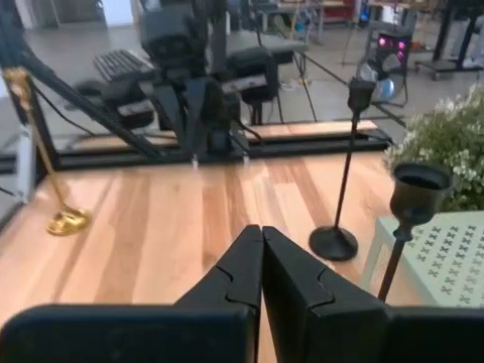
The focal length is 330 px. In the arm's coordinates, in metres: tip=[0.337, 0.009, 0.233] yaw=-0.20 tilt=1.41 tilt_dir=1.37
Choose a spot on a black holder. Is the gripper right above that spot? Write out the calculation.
Black holder: at (424, 183)
Going straight down, the gripper lands: below the image
Error right in the image ≈ 0.098 m
Error up in the image ≈ 0.074 m
Image right, in the arm's axes = (cos(yaw), sin(yaw)) = (cos(-0.20), sin(-0.20)) = (0.980, -0.199)
Image up, in the arm's axes = (-sin(yaw), cos(yaw)) = (0.199, 0.980)
Move = error right * image right + error up * image up = 0.098 * (0.980, -0.199) + 0.074 * (0.199, 0.980) = (0.111, 0.053) m
Goal = tip + move = (0.337, 0.009) + (0.111, 0.053) = (0.448, 0.062) m
Distance to move = sqrt(0.111^2 + 0.053^2) = 0.123 m
Lined up (within 0.02 m)? 0.123 >= 0.02, so no
